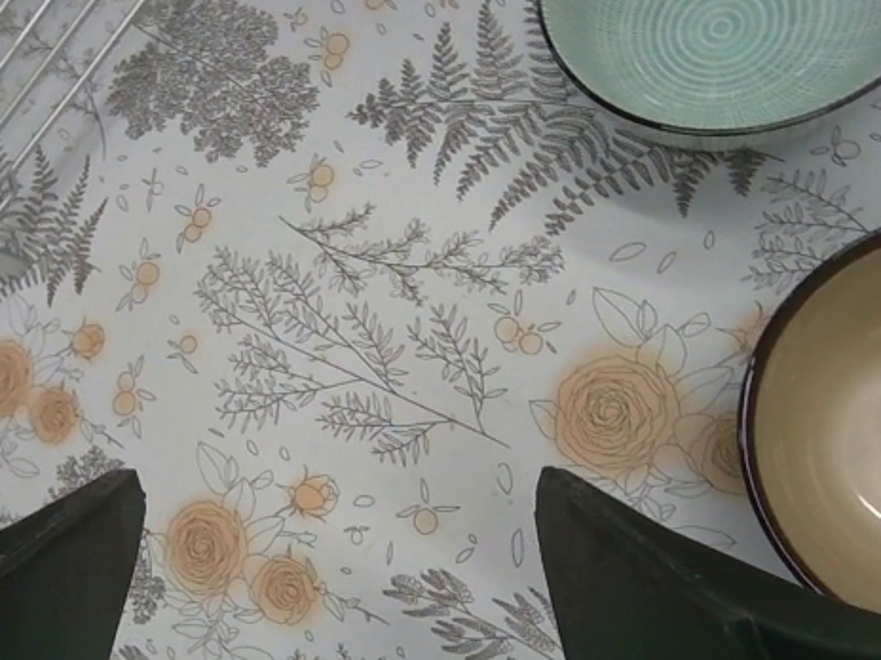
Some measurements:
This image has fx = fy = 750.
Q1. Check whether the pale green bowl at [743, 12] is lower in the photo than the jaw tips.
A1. No.

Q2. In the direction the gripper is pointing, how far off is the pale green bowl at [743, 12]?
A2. 6.7in.

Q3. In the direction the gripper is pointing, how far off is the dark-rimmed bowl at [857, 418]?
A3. 2.1in.

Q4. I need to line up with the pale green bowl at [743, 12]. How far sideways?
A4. Right 5.2in.

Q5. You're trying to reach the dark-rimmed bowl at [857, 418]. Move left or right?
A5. Right.

